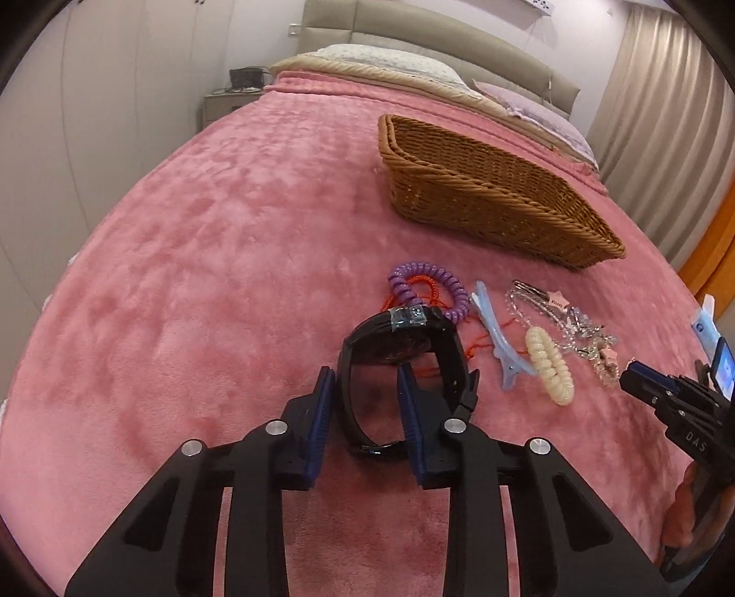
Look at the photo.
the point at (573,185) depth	74 centimetres
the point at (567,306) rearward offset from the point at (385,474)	11 centimetres
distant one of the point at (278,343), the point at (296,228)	The point at (296,228)
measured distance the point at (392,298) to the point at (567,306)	17 centimetres
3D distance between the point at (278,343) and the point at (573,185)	108 centimetres
